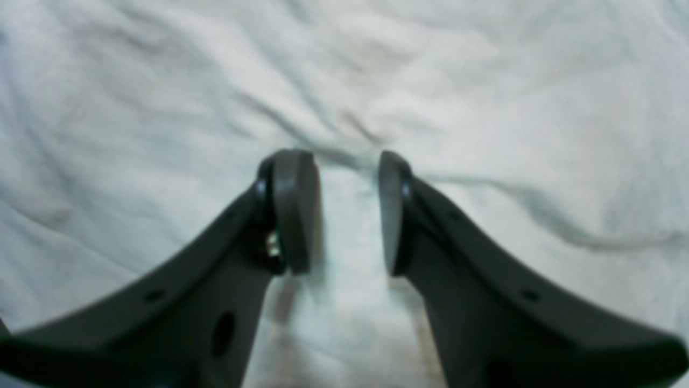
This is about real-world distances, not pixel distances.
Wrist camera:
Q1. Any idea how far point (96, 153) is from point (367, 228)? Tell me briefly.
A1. approx 120 mm

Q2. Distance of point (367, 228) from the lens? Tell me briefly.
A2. 126 mm from the camera.

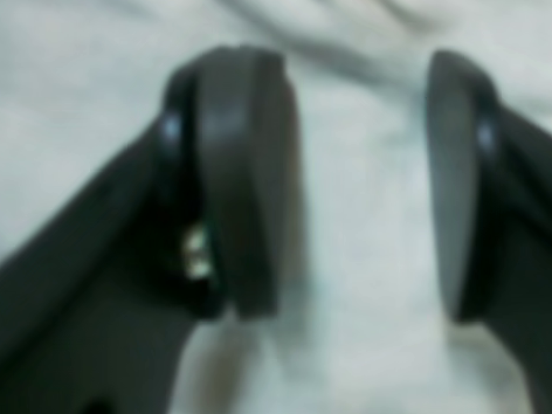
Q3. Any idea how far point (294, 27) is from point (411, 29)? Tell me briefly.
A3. approx 23 mm

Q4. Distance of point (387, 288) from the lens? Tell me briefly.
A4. 129 mm from the camera.

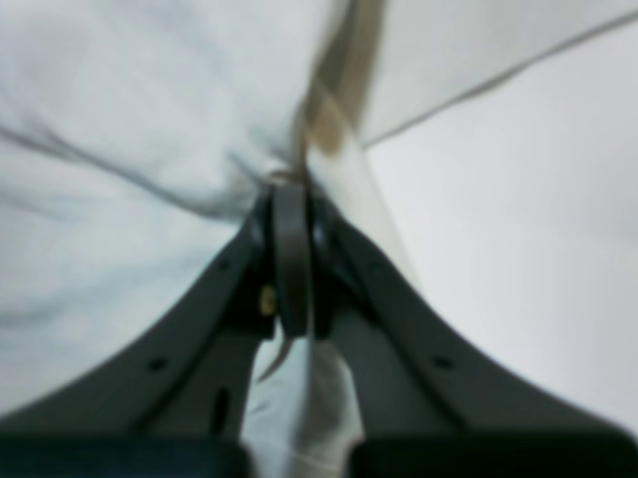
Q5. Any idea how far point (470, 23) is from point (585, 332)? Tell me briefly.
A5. approx 120 mm

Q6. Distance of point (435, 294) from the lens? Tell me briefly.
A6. 144 mm from the camera.

